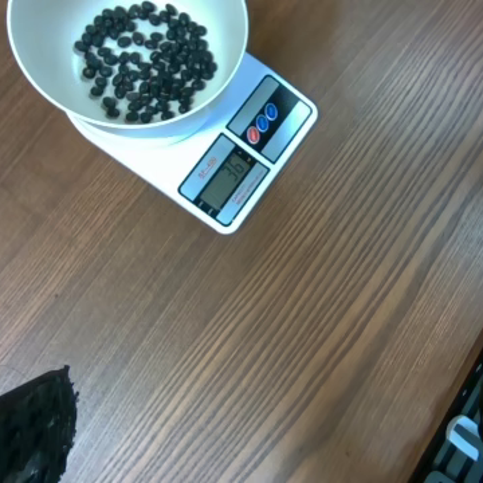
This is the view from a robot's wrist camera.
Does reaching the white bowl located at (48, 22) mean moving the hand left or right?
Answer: Left
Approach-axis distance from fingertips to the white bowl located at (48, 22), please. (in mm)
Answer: 303 millimeters
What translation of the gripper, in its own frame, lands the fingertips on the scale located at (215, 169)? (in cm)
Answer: 6.3 centimeters left, 3.8 centimeters down, 30.2 centimeters forward
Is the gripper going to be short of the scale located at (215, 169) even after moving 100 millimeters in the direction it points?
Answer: Yes
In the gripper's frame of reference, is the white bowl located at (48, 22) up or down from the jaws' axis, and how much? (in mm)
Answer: 79 millimeters up
